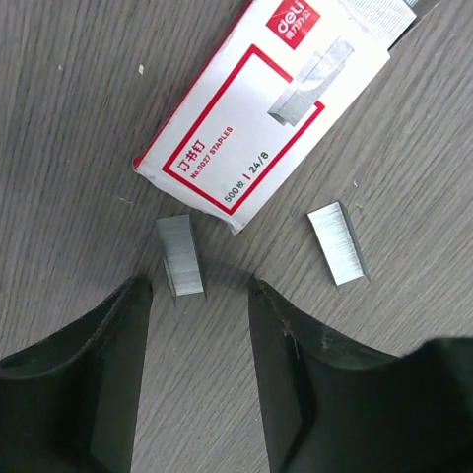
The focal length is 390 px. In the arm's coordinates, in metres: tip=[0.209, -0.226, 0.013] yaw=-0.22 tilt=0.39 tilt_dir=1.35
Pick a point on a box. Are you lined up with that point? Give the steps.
Box: pixel (296, 59)
Where the gripper would land: (197, 282)
Offset right in the picture ≈ 0.027 m
Offset up in the picture ≈ 0.081 m
Picture right, in the arm's axes = (cos(yaw), sin(yaw)) = (cos(-0.22), sin(-0.22)) = (0.976, -0.218)
Picture up, in the arm's axes = (-sin(yaw), cos(yaw)) = (0.218, 0.976)
Move = offset right * picture right + offset up * picture up = 0.027 * (0.976, -0.218) + 0.081 * (0.218, 0.976) = (0.044, 0.073) m
New position = tip + move = (0.209, -0.226) + (0.044, 0.073) = (0.253, -0.153) m
Distance to move = sqrt(0.044^2 + 0.073^2) = 0.085 m
Lined up (within 0.02 m)? 0.085 >= 0.02, so no
